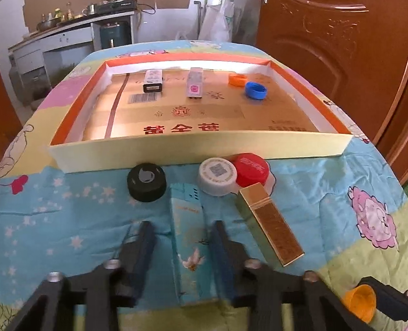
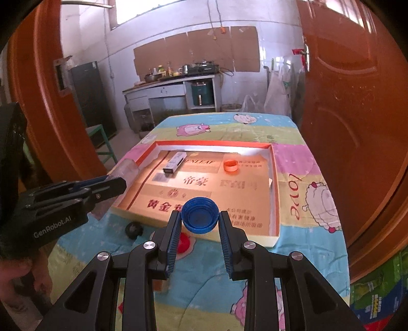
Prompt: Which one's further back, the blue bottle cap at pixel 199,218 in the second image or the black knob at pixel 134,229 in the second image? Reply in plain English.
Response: The black knob is further away.

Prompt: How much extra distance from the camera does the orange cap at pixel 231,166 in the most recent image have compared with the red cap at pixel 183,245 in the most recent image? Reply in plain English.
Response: About 107 millimeters further away.

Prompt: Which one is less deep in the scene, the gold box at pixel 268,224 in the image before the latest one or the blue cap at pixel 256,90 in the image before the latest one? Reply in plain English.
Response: The nearer one is the gold box.

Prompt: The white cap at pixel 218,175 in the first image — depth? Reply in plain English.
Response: It's 144 millimeters away.

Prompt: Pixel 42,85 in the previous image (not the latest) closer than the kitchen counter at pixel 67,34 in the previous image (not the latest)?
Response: nope

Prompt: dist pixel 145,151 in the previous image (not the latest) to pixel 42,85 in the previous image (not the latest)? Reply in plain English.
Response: 2034 millimeters or so.

